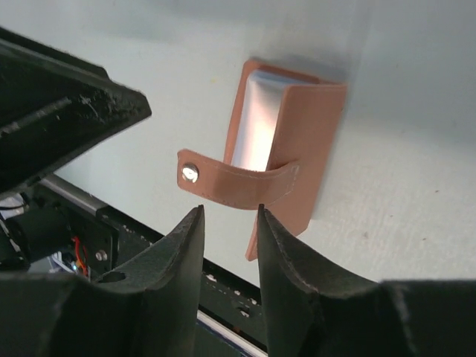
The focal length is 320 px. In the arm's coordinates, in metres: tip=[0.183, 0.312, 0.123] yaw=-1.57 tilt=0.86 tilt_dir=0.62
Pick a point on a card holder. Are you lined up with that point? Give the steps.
Card holder: pixel (288, 107)
Spot straight below the gripper: (254, 202)
Error right in the image ≈ 0.007 m
Error up in the image ≈ 0.048 m
Image right, in the arm's axes = (cos(yaw), sin(yaw)) = (cos(-1.57), sin(-1.57)) = (0.001, -1.000)
Image up, in the arm's axes = (-sin(yaw), cos(yaw)) = (1.000, 0.001)
Move = error right × image right + error up × image up = 0.007 × (0.001, -1.000) + 0.048 × (1.000, 0.001) = (0.048, -0.007) m
Target = tip + move = (0.183, 0.312) + (0.048, -0.007) = (0.231, 0.305) m
Length of the move = √(0.048² + (-0.007)²) = 0.049 m
Lined up (within 0.02 m)? 0.049 ≥ 0.02, so no
